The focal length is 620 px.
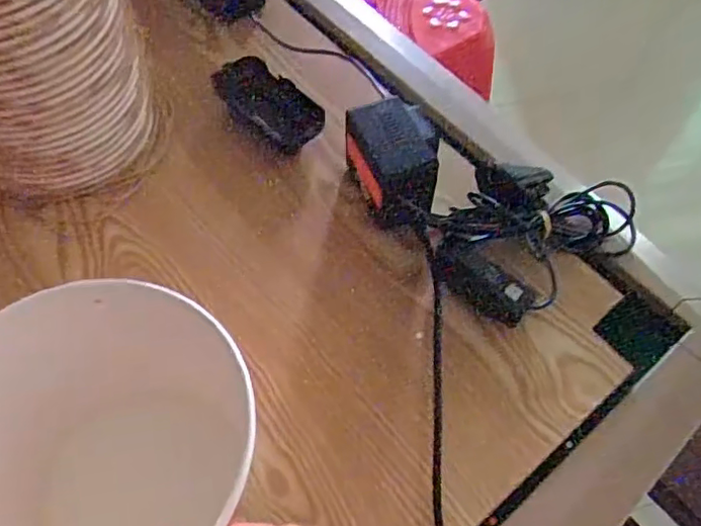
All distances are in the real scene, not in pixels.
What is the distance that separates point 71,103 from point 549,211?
14.88 inches

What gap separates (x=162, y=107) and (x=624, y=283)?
1.384 ft

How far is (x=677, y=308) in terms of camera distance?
0.490m

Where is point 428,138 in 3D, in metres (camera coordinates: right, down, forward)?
(0.059, -0.095, 0.474)

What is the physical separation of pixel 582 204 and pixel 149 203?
14.15 inches

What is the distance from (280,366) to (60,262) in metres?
0.194

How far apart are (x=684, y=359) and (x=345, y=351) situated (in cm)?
25.6

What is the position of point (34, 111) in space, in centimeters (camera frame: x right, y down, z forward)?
(-22.7, -10.9, 44.8)

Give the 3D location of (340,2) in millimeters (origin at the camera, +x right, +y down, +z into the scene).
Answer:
(-11, -282, 674)

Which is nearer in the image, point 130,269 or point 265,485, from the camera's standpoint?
point 265,485

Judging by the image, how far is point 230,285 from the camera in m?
0.487

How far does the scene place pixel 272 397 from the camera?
1.431ft

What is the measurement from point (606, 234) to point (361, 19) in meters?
0.334

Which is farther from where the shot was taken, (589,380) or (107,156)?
(107,156)

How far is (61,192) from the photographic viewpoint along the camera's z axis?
0.515 meters

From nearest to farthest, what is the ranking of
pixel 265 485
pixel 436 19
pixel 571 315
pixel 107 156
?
pixel 265 485, pixel 571 315, pixel 107 156, pixel 436 19

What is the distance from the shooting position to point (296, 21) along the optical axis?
0.616 meters

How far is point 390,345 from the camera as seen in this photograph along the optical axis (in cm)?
46.3

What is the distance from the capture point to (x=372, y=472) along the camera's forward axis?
415 mm

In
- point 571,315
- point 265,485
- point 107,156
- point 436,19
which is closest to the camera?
point 265,485

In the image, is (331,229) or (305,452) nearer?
(305,452)

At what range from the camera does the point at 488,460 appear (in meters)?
0.419

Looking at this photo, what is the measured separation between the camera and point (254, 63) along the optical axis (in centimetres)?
56.5
